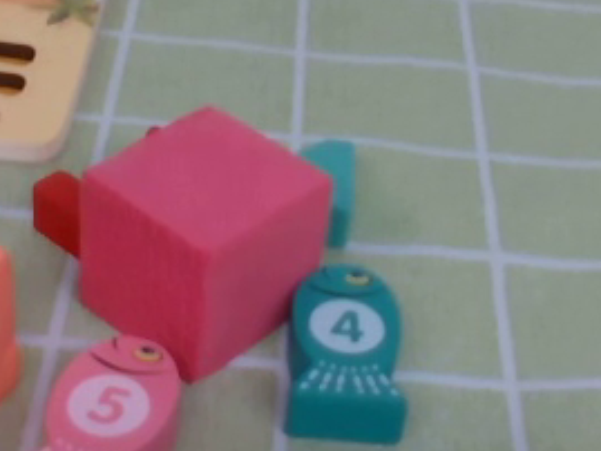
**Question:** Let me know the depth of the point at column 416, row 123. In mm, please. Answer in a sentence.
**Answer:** From where the picture was taken, the point at column 416, row 123 is about 379 mm away.

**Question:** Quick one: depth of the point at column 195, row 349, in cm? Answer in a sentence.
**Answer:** The point at column 195, row 349 is at a depth of 28.5 cm.

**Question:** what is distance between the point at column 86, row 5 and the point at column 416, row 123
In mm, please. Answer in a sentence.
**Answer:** The vector from the point at column 86, row 5 to the point at column 416, row 123 has a length of 101 mm.

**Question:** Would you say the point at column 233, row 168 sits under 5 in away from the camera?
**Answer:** no

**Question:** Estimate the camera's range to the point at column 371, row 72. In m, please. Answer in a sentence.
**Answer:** From where the picture was taken, the point at column 371, row 72 is about 0.395 m away.

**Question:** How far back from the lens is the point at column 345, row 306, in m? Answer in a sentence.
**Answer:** The distance between the lens and the point at column 345, row 306 is 0.296 m.

